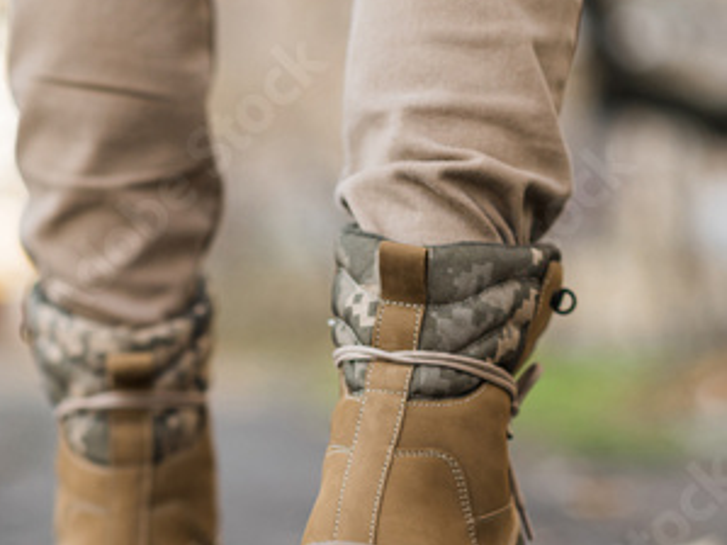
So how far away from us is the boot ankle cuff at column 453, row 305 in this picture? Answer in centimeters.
113.4
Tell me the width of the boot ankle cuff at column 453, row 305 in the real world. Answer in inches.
4.6
